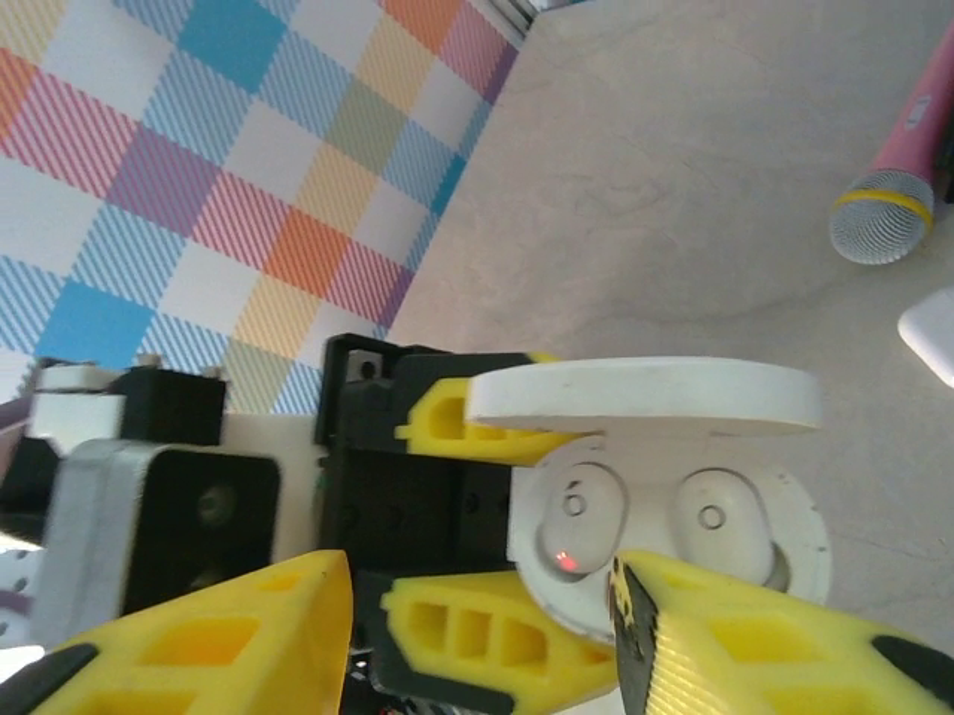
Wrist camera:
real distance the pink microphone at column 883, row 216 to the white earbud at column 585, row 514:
33cm
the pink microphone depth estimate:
34cm
